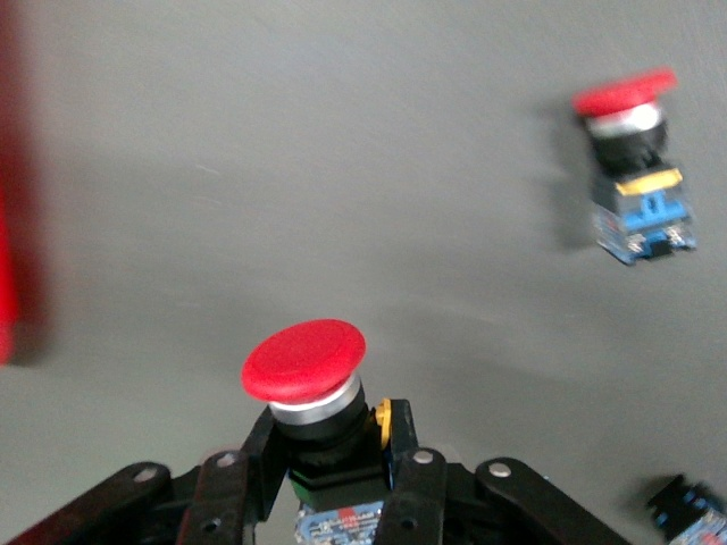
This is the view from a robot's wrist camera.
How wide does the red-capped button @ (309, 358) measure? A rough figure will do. ~0.04 metres.
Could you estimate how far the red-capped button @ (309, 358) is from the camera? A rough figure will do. ~0.13 metres.
